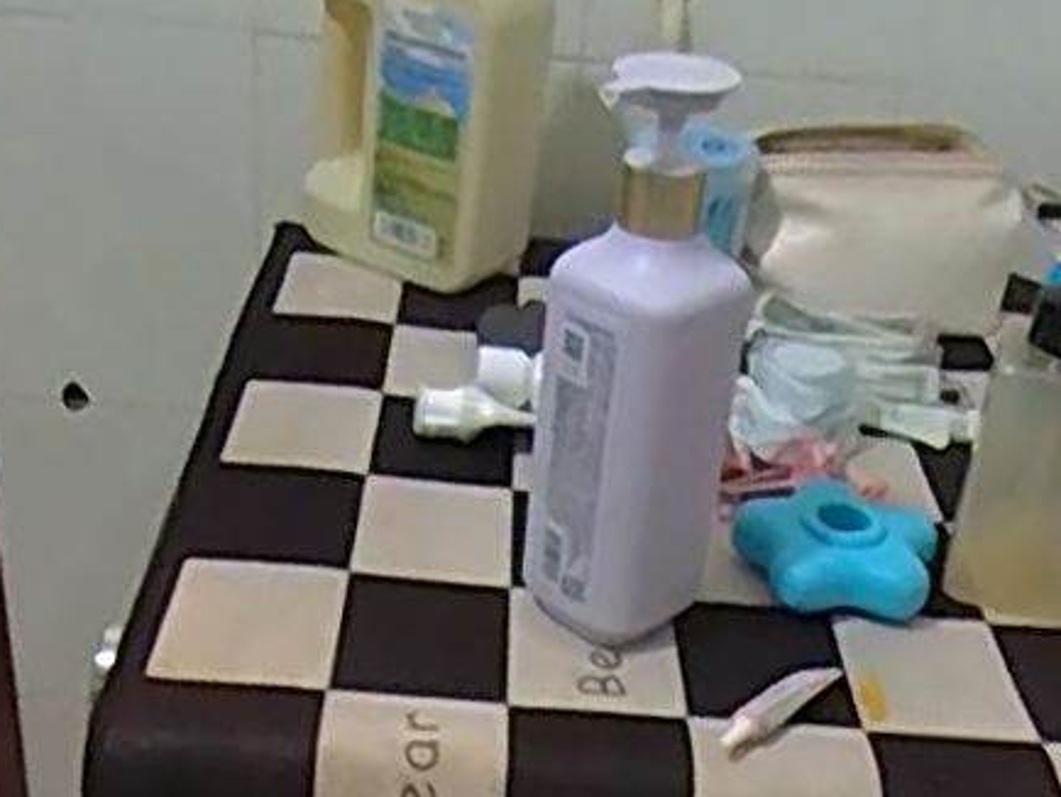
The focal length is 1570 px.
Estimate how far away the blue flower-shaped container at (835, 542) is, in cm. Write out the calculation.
Edge pixels: (730, 536), (935, 556)
Actual size ≈ 10.6 cm
Apparent size = sqrt((935 - 730)^2 + (556 - 536)^2) = 206 px
Distance = focal length * actual size / apparent size = 1570 * 10.6 / 206 = 80.8 cm
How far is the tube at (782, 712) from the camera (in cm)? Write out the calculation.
Edge pixels: (725, 752), (839, 667)
Actual size ≈ 6.4 cm
Apparent size = sqrt((839 - 725)^2 + (752 - 667)^2) = 142 px
Distance = focal length * actual size / apparent size = 1570 * 6.4 / 142 = 70.8 cm
